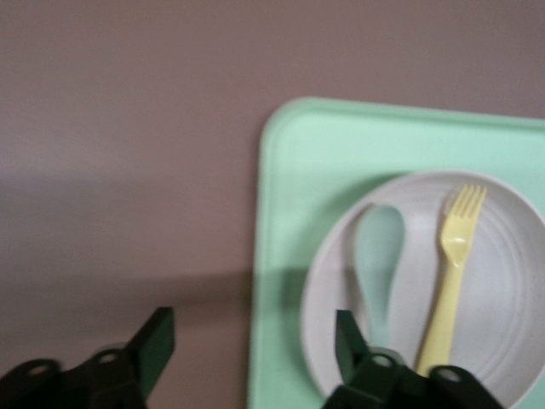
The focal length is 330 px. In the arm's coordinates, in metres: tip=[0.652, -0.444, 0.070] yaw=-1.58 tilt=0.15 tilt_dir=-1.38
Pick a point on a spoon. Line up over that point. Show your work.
Spoon: at (379, 256)
Going straight down, the gripper lands at: (246, 290)
Offset right in the picture ≈ 0.096 m
Offset up in the picture ≈ 0.022 m
Picture right, in the arm's axes = (cos(yaw), sin(yaw)) = (cos(-1.58), sin(-1.58)) = (-0.009, -1.000)
Picture up, in the arm's axes = (-sin(yaw), cos(yaw)) = (1.000, -0.009)
Move = offset right × picture right + offset up × picture up = 0.096 × (-0.009, -1.000) + 0.022 × (1.000, -0.009) = (0.021, -0.096) m
Target = tip + move = (0.652, -0.444) + (0.021, -0.096) = (0.673, -0.540) m
Length of the move = √(0.021² + (-0.096)²) = 0.098 m
Already lined up (within 0.02 m)? 0.098 ≥ 0.02, so no
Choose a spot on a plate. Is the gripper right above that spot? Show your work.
Plate: at (502, 290)
Going straight down, the gripper lands at: (246, 290)
Offset right in the picture ≈ 0.198 m
Offset up in the picture ≈ -0.010 m
Picture right, in the arm's axes = (cos(yaw), sin(yaw)) = (cos(-1.58), sin(-1.58)) = (-0.009, -1.000)
Picture up, in the arm's axes = (-sin(yaw), cos(yaw)) = (1.000, -0.009)
Move = offset right × picture right + offset up × picture up = 0.198 × (-0.009, -1.000) + (-0.010) × (1.000, -0.009) = (-0.012, -0.198) m
Target = tip + move = (0.652, -0.444) + (-0.012, -0.198) = (0.640, -0.642) m
Length of the move = √((-0.012)² + (-0.198)²) = 0.198 m
Lined up (within 0.02 m)? 0.198 ≥ 0.02, so no
